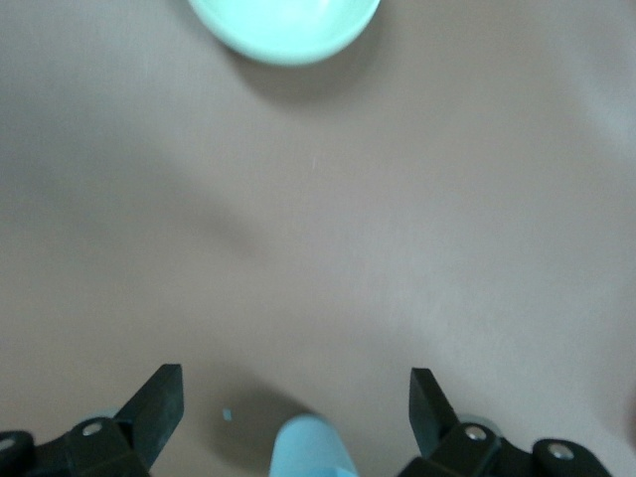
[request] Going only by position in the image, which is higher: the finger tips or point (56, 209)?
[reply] point (56, 209)
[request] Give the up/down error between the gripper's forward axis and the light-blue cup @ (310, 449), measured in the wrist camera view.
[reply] 10.3 centimeters down
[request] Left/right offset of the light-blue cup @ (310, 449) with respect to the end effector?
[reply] 0.2 centimeters to the right
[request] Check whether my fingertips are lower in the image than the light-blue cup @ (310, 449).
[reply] no
